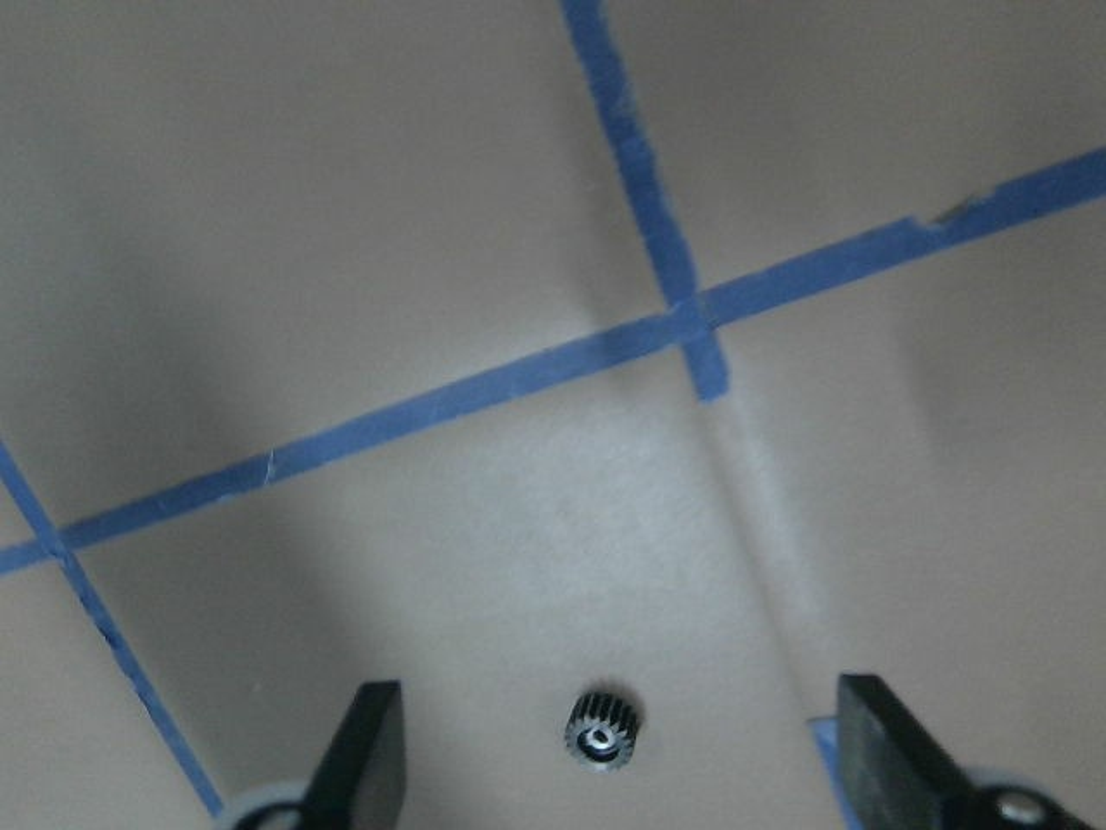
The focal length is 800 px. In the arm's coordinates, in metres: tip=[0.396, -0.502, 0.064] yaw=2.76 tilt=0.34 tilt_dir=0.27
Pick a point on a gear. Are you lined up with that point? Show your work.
Gear: at (600, 734)
Going straight down, the gripper lands at: (667, 552)
Error right in the picture ~ -0.019 m
Error up in the picture ~ -0.065 m
Picture right, in the arm's axes = (cos(yaw), sin(yaw)) = (cos(2.76), sin(2.76)) = (-0.928, 0.372)
Picture up, in the arm's axes = (-sin(yaw), cos(yaw)) = (-0.372, -0.928)
Move = error right * picture right + error up * picture up = -0.019 * (-0.928, 0.372) + (-0.065) * (-0.372, -0.928) = (0.042, 0.053) m
Target = tip + move = (0.396, -0.502) + (0.042, 0.053) = (0.438, -0.449) m
Length of the move = sqrt(0.042**2 + 0.053**2) = 0.068 m
Lined up (within 0.02 m)? 0.068 >= 0.02, so no
